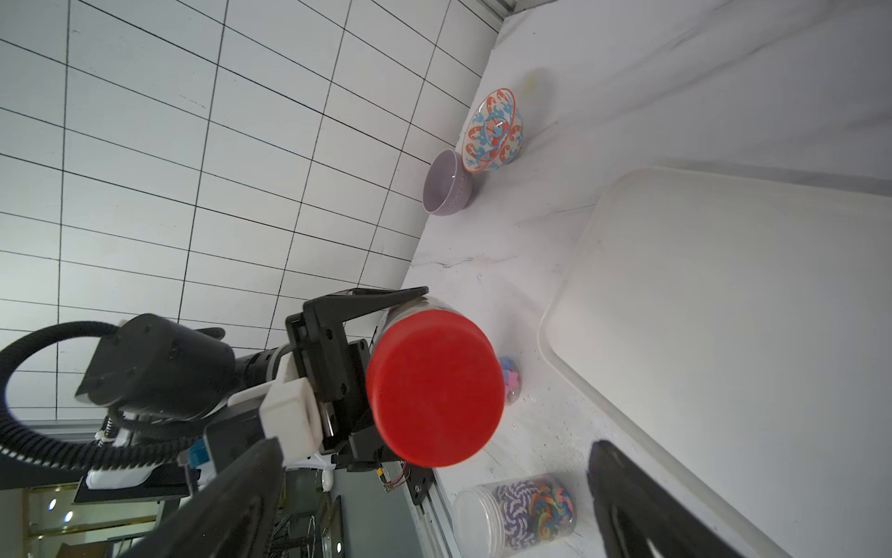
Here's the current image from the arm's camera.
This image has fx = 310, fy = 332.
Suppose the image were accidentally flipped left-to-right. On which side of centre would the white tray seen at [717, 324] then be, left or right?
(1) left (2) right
1
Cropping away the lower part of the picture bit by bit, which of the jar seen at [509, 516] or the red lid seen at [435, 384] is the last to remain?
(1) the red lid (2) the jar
1
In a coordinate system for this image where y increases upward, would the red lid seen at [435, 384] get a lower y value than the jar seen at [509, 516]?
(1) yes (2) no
2
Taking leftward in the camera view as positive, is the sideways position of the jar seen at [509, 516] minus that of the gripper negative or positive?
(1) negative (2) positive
1
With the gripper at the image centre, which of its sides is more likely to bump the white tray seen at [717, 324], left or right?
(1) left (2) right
2
